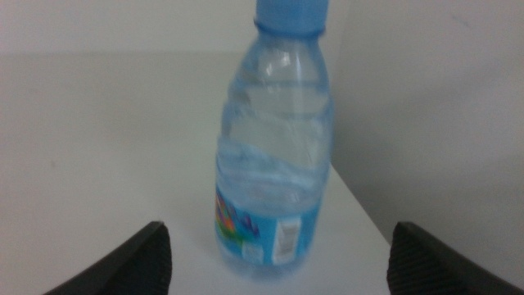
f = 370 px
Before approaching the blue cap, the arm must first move 1 cm to the right and 7 cm up.
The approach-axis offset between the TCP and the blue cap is 6 cm.
